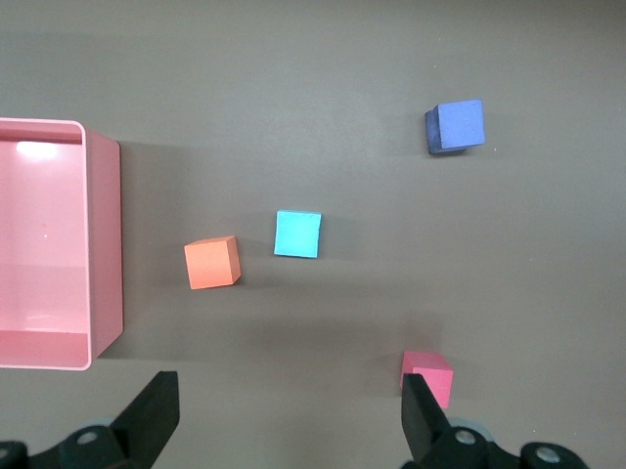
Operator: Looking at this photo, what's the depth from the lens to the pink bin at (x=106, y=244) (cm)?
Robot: About 52.6 centimeters
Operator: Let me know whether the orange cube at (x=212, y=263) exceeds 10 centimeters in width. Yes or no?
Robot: No
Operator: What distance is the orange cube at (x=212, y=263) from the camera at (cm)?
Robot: About 51.8 centimeters
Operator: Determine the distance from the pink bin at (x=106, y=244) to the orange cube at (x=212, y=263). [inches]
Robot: About 6.1 inches
